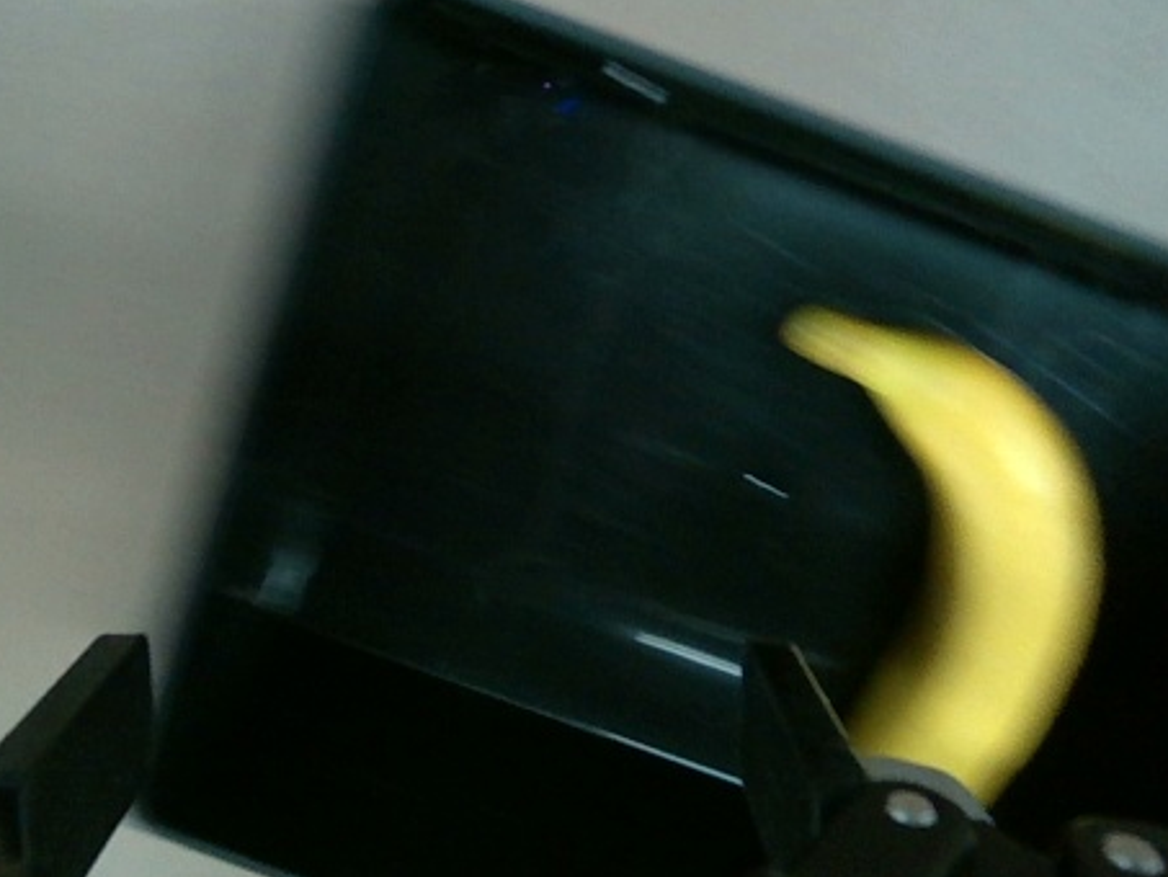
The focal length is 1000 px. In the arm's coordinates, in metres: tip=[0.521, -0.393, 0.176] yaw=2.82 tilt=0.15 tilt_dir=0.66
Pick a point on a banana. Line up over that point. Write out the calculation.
Banana: pixel (968, 692)
Where the gripper would land: (522, 386)
Gap right in the picture ≈ 0.139 m
Gap up in the picture ≈ -0.086 m
Picture right, in the arm's axes = (cos(yaw), sin(yaw)) = (cos(2.82), sin(2.82)) = (-0.949, 0.316)
Picture up, in the arm's axes = (-sin(yaw), cos(yaw)) = (-0.316, -0.949)
Move = gap right * picture right + gap up * picture up = 0.139 * (-0.949, 0.316) + (-0.086) * (-0.316, -0.949) = (-0.105, 0.126) m
New position = tip + move = (0.521, -0.393) + (-0.105, 0.126) = (0.416, -0.267) m
Distance to move = sqrt((-0.105)^2 + 0.126^2) = 0.164 m
Lined up to begin with (within 0.02 m)? 0.164 >= 0.02, so no
